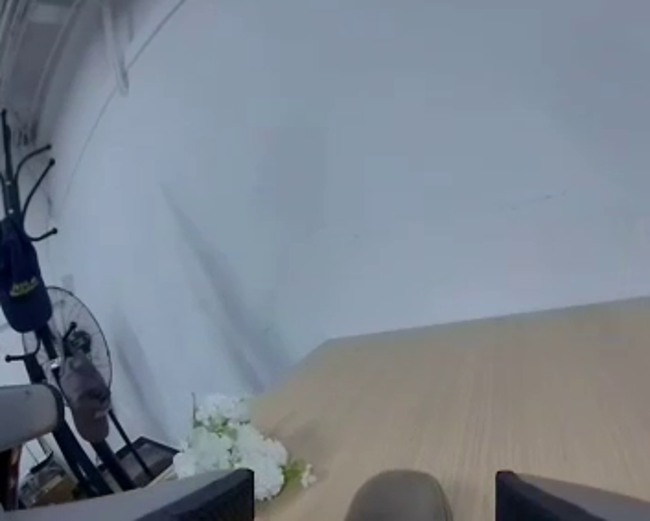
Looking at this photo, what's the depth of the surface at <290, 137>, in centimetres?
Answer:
81.3 centimetres
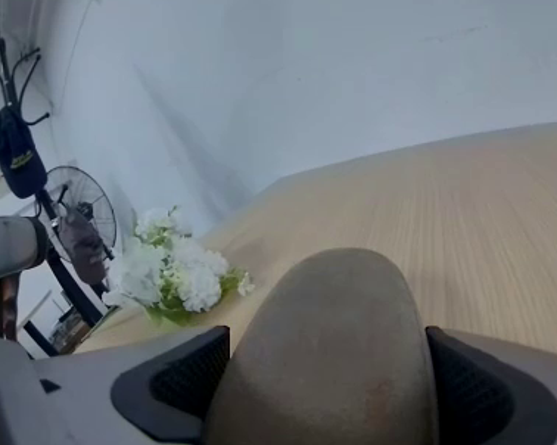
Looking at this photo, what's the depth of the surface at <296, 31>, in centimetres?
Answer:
49.9 centimetres
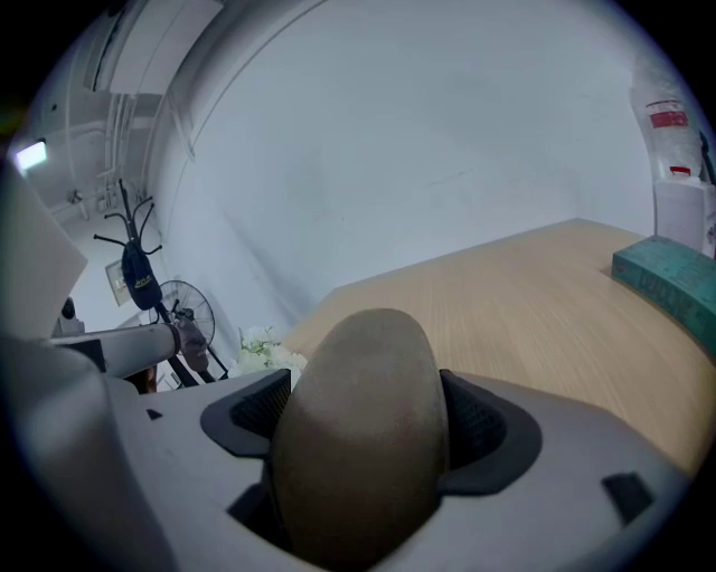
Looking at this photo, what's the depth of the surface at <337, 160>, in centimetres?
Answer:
56.1 centimetres
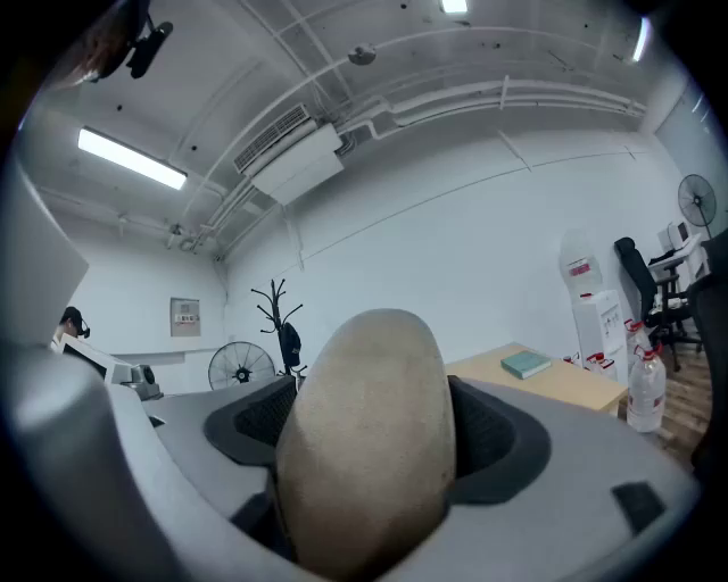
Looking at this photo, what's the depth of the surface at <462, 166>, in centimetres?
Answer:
145.4 centimetres
